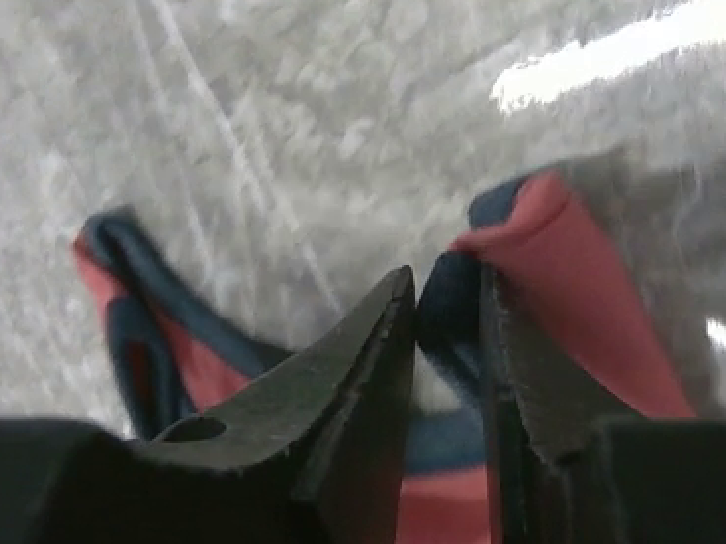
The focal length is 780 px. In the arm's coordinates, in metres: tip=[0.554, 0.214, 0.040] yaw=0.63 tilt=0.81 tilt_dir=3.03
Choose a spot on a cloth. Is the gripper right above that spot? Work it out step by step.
Cloth: pixel (177, 355)
Spot straight below the gripper: (458, 280)
Error right in the image ~ -0.128 m
Error up in the image ~ -0.072 m
Image right, in the arm's axes = (cos(yaw), sin(yaw)) = (cos(0.63), sin(0.63)) = (0.808, 0.589)
Image up, in the arm's axes = (-sin(yaw), cos(yaw)) = (-0.589, 0.808)
Move = error right * image right + error up * image up = -0.128 * (0.808, 0.589) + (-0.072) * (-0.589, 0.808) = (-0.061, -0.134) m
New position = tip + move = (0.554, 0.214) + (-0.061, -0.134) = (0.493, 0.080) m
Distance to move = sqrt((-0.061)**2 + (-0.134)**2) = 0.147 m
Lined up (within 0.02 m)? 0.147 >= 0.02, so no
